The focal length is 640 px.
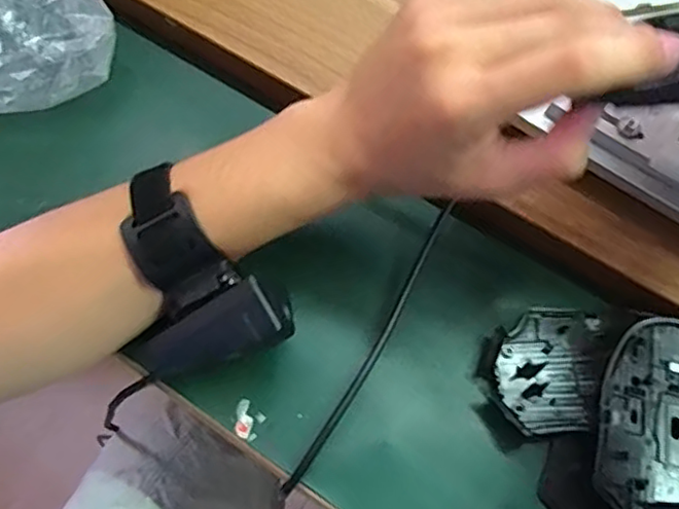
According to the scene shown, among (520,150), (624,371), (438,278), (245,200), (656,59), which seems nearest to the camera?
(656,59)

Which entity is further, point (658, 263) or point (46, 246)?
point (658, 263)

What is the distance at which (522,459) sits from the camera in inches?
13.17

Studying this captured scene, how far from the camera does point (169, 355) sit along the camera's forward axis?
32.5cm

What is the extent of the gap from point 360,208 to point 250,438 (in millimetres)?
141

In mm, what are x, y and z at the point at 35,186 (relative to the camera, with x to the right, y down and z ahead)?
(-197, -44, 408)

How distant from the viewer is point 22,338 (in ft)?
1.02

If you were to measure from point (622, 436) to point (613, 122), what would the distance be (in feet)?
0.53

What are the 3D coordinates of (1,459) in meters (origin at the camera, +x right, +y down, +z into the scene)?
(-0.540, 0.326, 1.018)

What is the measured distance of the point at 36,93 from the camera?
1.292 feet

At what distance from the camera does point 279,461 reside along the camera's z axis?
0.33 meters

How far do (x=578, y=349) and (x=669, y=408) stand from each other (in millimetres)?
51

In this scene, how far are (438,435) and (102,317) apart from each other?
0.18m

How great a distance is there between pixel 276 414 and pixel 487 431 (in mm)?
112

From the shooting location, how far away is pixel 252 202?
29.5 centimetres

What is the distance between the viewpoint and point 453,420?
1.128ft

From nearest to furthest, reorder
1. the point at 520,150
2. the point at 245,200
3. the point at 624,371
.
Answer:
1. the point at 520,150
2. the point at 245,200
3. the point at 624,371

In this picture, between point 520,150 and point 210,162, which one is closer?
point 520,150

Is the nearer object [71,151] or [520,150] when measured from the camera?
[520,150]

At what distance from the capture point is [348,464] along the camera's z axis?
330 millimetres

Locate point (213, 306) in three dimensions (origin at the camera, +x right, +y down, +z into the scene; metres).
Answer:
(-0.061, 0.025, 0.307)

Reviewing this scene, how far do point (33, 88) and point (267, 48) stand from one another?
150 mm

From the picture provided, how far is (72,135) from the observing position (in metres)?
0.41
